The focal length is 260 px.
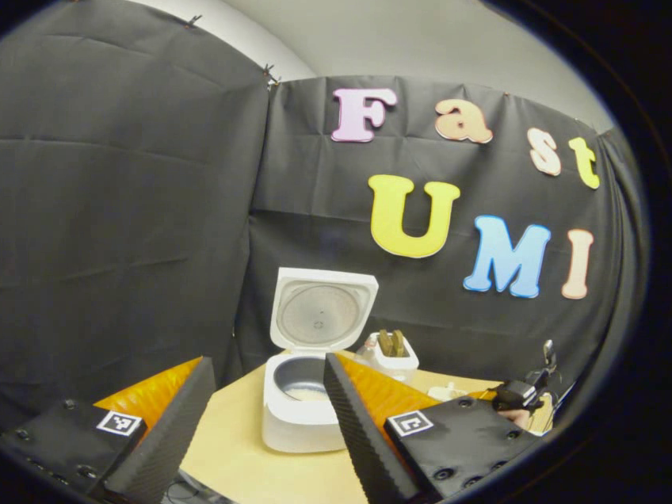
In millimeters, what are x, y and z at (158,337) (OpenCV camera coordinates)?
(-645, 381, 734)

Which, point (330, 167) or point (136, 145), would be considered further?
point (330, 167)

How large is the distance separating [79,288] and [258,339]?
90.0cm

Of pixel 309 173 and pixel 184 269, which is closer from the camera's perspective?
pixel 184 269

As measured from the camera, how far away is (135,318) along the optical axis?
63.7 centimetres

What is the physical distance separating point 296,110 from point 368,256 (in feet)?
2.989

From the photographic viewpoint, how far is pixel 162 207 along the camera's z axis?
69.7 centimetres

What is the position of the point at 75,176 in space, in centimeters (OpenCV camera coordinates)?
(-66.0, -23.8, 36.7)

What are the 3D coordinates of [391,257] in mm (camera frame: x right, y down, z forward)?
(225, 23, 1010)

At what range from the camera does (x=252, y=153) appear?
110.6 cm

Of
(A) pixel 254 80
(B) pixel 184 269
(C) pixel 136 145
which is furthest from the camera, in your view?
(A) pixel 254 80

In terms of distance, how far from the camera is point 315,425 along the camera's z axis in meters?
0.374

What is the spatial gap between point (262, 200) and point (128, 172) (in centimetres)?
67.2

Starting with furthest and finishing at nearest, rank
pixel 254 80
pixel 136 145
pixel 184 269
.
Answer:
pixel 254 80
pixel 184 269
pixel 136 145

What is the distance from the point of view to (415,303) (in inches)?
39.26

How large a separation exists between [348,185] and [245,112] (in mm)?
652

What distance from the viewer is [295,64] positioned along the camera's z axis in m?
2.228

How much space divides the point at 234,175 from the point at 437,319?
1.129 meters

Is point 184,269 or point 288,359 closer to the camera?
point 288,359

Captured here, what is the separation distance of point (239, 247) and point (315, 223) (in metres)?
0.377

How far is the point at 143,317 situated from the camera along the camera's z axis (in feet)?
2.190

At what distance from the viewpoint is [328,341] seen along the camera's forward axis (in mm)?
699

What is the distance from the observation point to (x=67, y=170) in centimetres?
33.7
